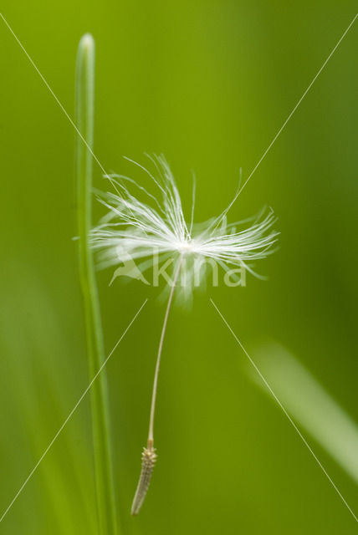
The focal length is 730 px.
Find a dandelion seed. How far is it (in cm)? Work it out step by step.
Location: (176, 246)
Endpoints: (136, 512), (164, 158)
Apparent size = √((164 − 136)² + (512 − 158)²) = 355 px
Actual size ≈ 2.2 cm
Depth = focal length × actual size ÷ apparent size = 730 × 2.2 ÷ 355 = 4.5 cm
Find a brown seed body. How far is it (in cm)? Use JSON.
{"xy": [144, 477], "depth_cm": 3.5}
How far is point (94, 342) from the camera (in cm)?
3.7
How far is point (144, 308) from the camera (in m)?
0.050
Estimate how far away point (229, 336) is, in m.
0.051
